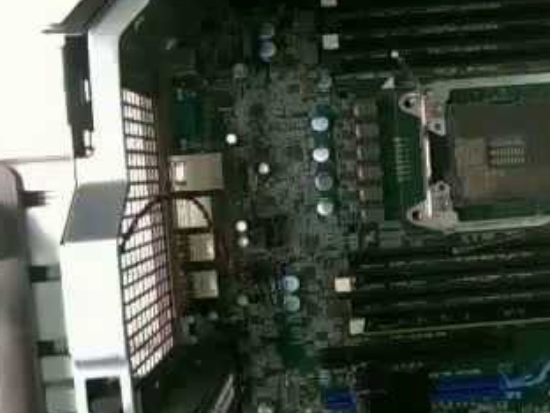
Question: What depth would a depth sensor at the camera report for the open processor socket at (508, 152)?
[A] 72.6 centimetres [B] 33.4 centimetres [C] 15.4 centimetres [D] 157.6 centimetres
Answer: [B]

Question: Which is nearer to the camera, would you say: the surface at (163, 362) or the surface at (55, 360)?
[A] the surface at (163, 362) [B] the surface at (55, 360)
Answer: [A]

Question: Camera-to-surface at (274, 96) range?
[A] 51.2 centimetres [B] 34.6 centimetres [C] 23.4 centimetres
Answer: [B]

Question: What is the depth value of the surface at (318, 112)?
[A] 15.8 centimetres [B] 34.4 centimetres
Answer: [B]

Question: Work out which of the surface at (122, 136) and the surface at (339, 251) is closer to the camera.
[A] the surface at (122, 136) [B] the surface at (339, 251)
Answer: [A]

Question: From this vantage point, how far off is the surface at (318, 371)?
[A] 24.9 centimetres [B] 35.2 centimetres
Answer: [B]

